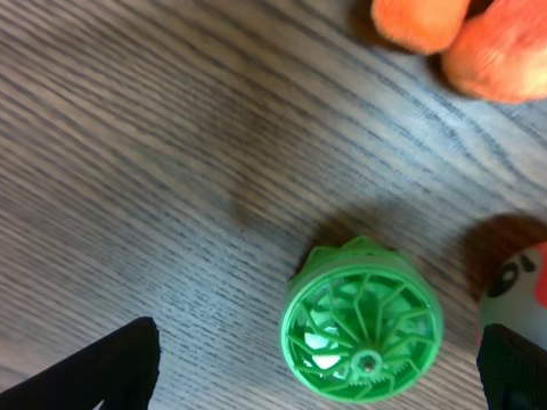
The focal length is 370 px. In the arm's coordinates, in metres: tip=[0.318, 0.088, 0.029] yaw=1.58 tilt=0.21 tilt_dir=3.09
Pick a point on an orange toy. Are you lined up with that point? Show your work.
Orange toy: pixel (504, 62)
Where the gripper would land: (317, 305)
Gap right in the picture ≈ 0.046 m
Gap up in the picture ≈ 0.070 m
Picture right, in the arm's axes = (cos(yaw), sin(yaw)) = (cos(1.58), sin(1.58)) = (-0.009, 1.000)
Picture up, in the arm's axes = (-sin(yaw), cos(yaw)) = (-1.000, -0.009)
Move = gap right * picture right + gap up * picture up = 0.046 * (-0.009, 1.000) + 0.070 * (-1.000, -0.009) = (-0.070, 0.045) m
Target = tip + move = (0.318, 0.088) + (-0.070, 0.045) = (0.248, 0.133) m
Length of the move = sqrt((-0.070)^2 + 0.045^2) = 0.083 m
Lined up (within 0.02 m)? 0.083 >= 0.02, so no
